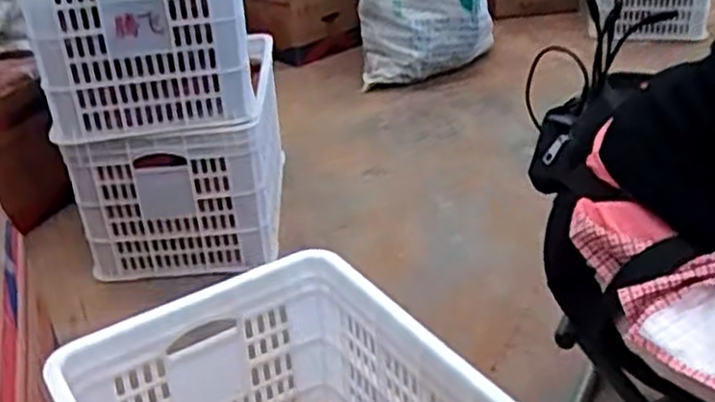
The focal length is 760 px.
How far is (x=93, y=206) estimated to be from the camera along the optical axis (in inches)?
54.80

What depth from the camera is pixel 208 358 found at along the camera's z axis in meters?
0.952

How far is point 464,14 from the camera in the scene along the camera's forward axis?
7.439ft

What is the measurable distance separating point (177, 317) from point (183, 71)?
53.9cm

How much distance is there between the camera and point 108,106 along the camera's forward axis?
50.26 inches

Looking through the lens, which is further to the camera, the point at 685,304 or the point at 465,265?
the point at 465,265

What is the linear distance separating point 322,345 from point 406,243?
1.673ft

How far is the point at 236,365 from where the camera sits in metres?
0.987

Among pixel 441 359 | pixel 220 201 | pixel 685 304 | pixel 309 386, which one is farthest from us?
pixel 220 201

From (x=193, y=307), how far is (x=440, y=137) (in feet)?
4.099

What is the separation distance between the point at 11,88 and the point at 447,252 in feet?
3.064

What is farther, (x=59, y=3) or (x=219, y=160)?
(x=219, y=160)

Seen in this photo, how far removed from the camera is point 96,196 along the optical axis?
138.1 centimetres

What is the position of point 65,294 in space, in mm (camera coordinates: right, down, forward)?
(-575, 185, 1504)

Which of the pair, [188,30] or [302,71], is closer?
[188,30]

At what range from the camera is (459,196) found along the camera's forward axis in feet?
5.441

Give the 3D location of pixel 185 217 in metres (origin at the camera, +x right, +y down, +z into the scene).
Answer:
(-0.321, 0.031, 1.427)

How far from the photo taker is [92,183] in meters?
1.371

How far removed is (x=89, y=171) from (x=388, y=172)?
0.700m

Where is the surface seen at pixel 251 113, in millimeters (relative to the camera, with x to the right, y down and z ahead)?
(-196, -161, 1411)

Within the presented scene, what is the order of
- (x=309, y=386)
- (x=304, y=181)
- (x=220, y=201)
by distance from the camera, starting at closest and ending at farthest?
(x=309, y=386) → (x=220, y=201) → (x=304, y=181)

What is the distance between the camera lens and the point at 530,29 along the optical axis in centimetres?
251.4

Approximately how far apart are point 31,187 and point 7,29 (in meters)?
0.797
